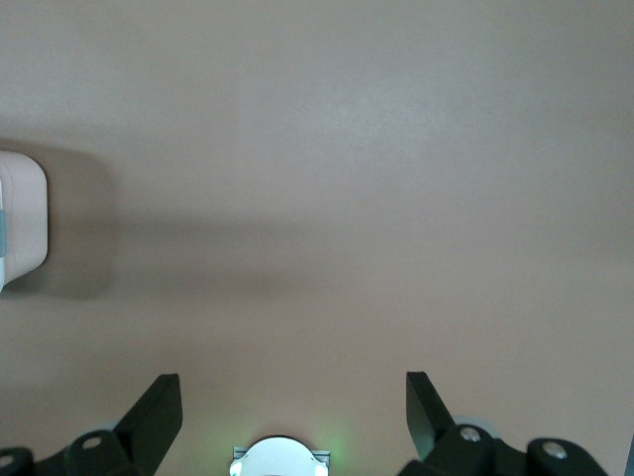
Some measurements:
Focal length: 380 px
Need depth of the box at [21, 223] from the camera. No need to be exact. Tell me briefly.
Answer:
The box at [21, 223] has a depth from the camera of 0.56 m.
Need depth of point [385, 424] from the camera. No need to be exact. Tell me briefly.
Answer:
Point [385, 424] has a depth from the camera of 0.72 m.
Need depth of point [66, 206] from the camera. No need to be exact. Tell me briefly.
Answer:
Point [66, 206] has a depth from the camera of 0.64 m.
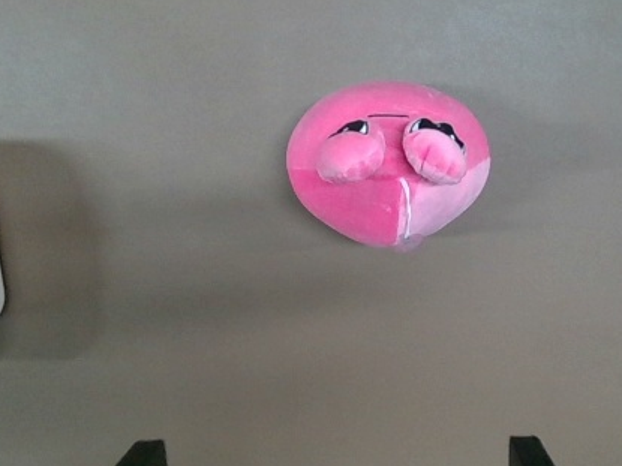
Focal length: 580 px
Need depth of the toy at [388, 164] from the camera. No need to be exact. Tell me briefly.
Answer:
The toy at [388, 164] has a depth from the camera of 0.46 m.
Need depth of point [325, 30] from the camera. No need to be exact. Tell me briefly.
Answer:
Point [325, 30] has a depth from the camera of 0.59 m.
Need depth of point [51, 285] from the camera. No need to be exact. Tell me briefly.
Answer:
Point [51, 285] has a depth from the camera of 0.70 m.
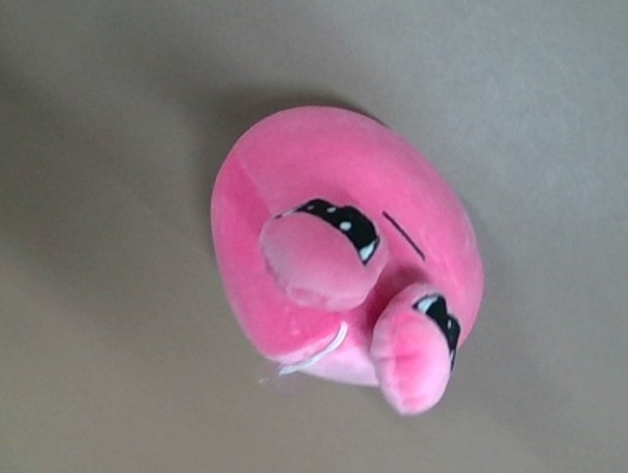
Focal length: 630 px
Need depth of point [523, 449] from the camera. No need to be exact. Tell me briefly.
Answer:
Point [523, 449] has a depth from the camera of 0.49 m.
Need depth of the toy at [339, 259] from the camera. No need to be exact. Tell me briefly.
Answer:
The toy at [339, 259] has a depth from the camera of 0.27 m.
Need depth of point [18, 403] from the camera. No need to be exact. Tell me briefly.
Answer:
Point [18, 403] has a depth from the camera of 0.53 m.
